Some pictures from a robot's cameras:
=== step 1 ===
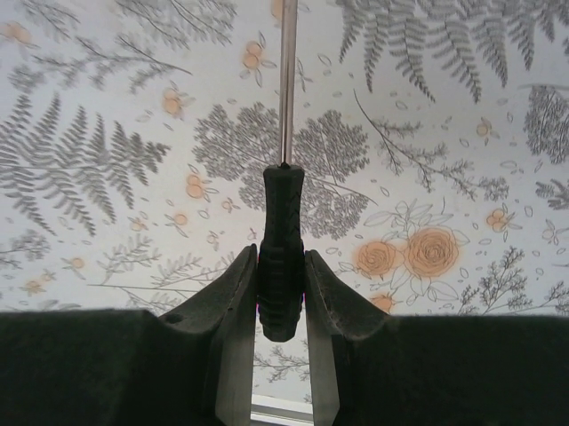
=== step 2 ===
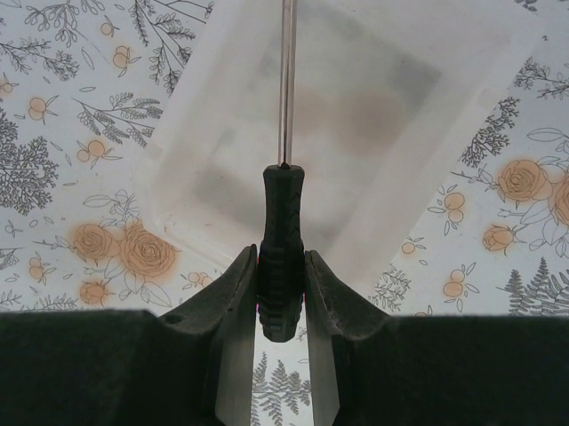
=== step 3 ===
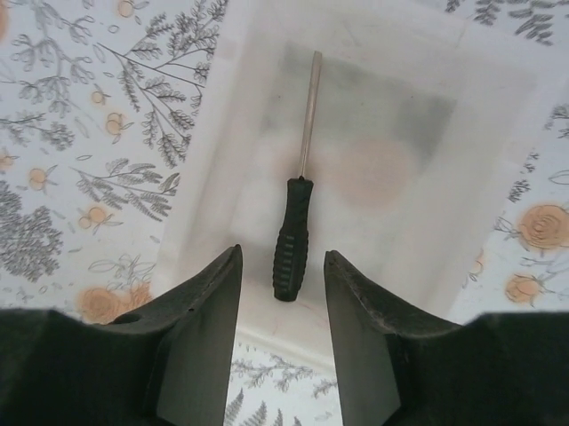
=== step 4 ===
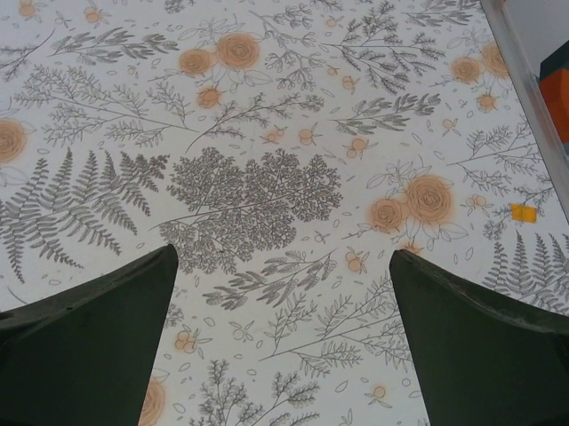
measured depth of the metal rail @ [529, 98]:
340 millimetres.
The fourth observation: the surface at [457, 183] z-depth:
310 millimetres.
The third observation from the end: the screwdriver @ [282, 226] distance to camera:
133 millimetres.
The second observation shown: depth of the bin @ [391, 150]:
222 millimetres.
